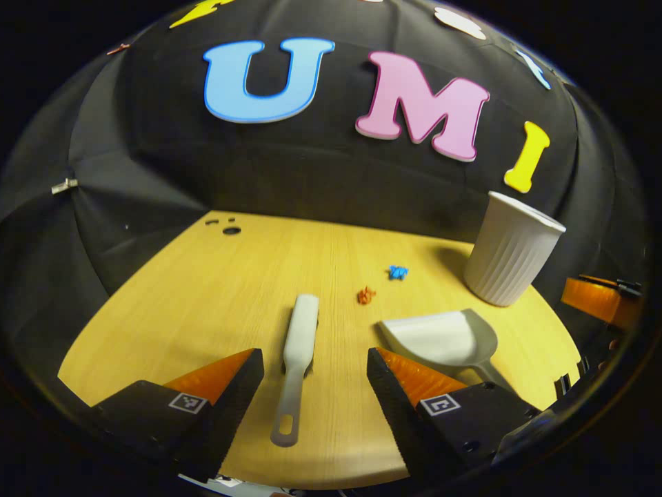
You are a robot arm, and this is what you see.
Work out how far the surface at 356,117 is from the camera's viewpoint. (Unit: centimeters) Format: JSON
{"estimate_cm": 42}

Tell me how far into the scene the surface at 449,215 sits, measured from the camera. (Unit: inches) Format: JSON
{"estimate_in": 24}

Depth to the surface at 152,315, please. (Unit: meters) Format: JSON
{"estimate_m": 0.26}

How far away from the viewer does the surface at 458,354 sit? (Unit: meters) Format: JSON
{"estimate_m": 0.27}

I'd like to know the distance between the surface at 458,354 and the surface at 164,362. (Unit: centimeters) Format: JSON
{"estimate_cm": 43}

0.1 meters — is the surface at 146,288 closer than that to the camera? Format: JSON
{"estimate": false}

